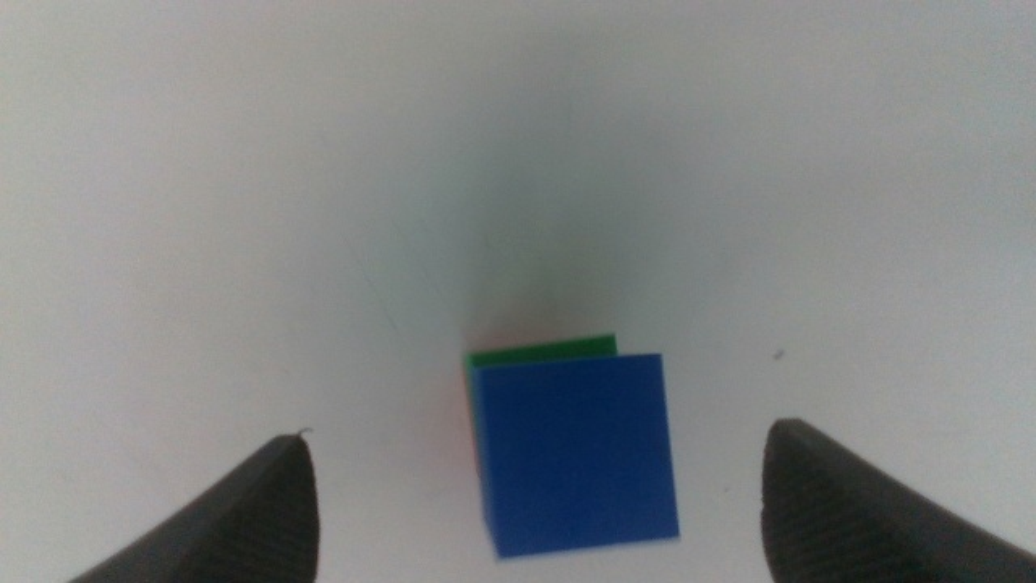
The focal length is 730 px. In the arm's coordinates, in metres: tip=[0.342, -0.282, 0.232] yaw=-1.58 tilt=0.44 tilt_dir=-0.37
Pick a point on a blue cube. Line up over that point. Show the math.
Blue cube: at (577, 454)
Spot straight below the gripper: (484, 415)
Gap right in the picture ~ 0.026 m
Gap up in the picture ~ -0.012 m
Picture right, in the arm's axes = (cos(yaw), sin(yaw)) = (cos(-1.58), sin(-1.58)) = (-0.009, -1.000)
Picture up, in the arm's axes = (-sin(yaw), cos(yaw)) = (1.000, -0.009)
Move = gap right * picture right + gap up * picture up = 0.026 * (-0.009, -1.000) + (-0.012) * (1.000, -0.009) = (-0.012, -0.026) m
New position = tip + move = (0.342, -0.282) + (-0.012, -0.026) = (0.330, -0.308) m
Length of the move = sqrt((-0.012)**2 + (-0.026)**2) = 0.029 m
Lined up before the move (within 0.02 m)? 0.029 >= 0.02, so no
